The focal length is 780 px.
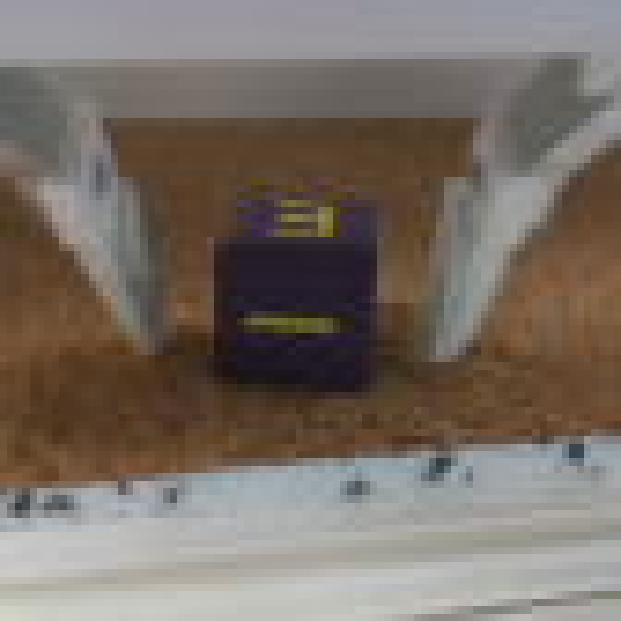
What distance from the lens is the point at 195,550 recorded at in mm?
147

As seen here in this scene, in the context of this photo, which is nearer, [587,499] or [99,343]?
[587,499]

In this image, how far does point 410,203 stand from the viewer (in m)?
0.308

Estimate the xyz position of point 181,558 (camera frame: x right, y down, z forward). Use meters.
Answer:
(-0.026, 0.046, 0.146)

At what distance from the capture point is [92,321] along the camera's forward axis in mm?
204

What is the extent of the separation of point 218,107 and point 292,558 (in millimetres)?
339

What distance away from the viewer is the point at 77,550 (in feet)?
0.481

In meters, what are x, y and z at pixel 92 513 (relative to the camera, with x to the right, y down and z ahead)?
(-0.044, 0.039, 0.152)

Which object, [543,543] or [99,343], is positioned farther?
[99,343]

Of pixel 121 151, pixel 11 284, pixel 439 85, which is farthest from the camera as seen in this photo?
pixel 439 85

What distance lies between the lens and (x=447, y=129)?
1.412ft

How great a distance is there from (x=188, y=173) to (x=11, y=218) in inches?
3.33

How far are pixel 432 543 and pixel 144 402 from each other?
0.067m

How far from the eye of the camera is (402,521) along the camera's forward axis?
0.157 metres

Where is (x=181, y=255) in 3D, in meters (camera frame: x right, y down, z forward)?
(-0.044, -0.018, 0.250)

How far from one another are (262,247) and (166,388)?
40 mm

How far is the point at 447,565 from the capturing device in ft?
0.482

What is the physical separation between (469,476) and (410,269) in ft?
0.297

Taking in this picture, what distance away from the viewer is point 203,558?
14.6 cm

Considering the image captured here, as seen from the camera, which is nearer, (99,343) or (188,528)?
(188,528)

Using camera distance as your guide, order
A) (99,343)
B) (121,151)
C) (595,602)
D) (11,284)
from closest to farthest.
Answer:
(595,602), (99,343), (11,284), (121,151)

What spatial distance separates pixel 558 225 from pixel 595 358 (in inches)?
4.13

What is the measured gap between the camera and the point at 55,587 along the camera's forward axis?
139mm
